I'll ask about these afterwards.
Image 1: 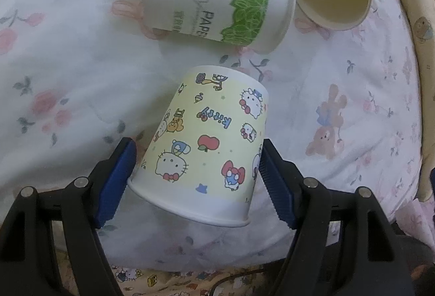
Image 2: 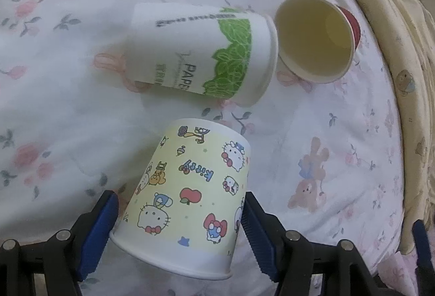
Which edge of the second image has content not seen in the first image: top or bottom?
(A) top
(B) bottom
A
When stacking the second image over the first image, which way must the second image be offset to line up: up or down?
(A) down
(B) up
B
